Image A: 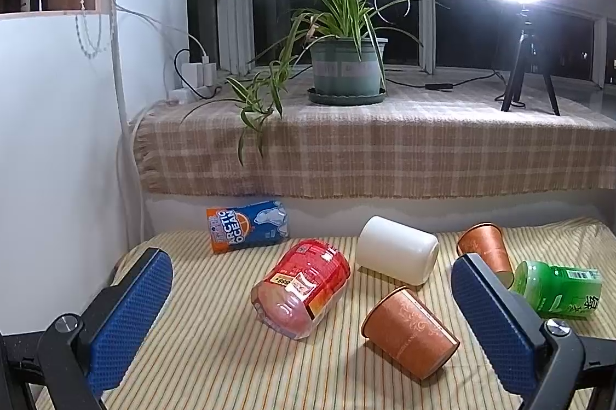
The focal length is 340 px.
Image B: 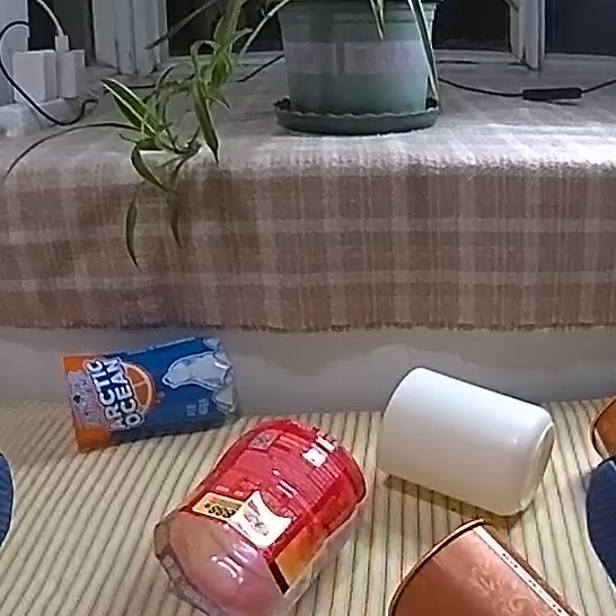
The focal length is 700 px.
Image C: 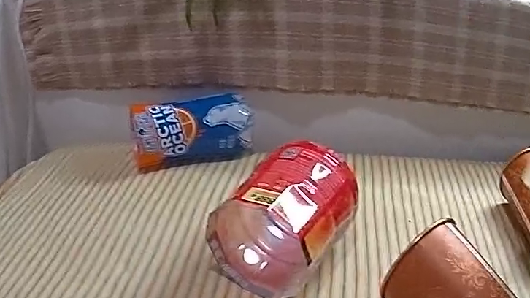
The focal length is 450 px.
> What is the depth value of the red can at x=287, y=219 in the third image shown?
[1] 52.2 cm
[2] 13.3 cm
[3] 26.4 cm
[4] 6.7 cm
[3] 26.4 cm
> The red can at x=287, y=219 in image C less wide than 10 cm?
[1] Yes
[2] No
[1] Yes
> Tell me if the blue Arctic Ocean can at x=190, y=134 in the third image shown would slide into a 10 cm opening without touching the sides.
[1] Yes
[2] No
[1] Yes
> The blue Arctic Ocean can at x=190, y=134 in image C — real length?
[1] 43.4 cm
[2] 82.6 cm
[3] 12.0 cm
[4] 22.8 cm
[3] 12.0 cm
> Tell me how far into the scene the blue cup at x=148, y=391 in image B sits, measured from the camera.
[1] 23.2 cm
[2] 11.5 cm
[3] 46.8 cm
[3] 46.8 cm
